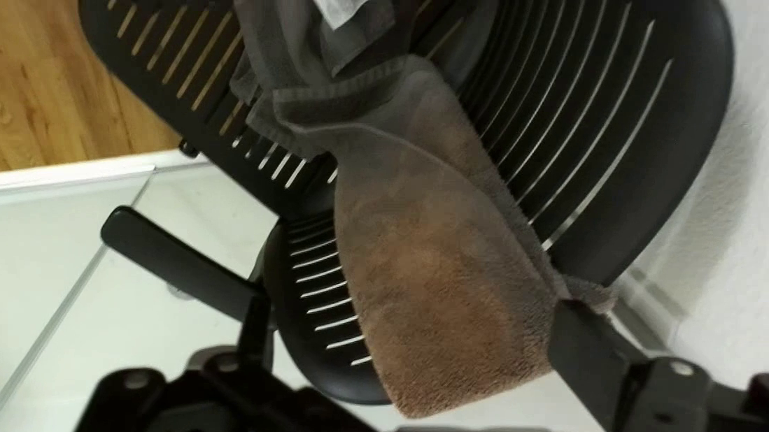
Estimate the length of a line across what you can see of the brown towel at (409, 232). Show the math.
Actual span ~ 18.8 cm
Edges: (340, 260), (509, 193)
Span in the image = sqrt((509 - 340)**2 + (260 - 193)**2) = 182 px
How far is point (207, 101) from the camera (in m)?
0.78
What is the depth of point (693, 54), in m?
0.37
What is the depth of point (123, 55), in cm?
72.1
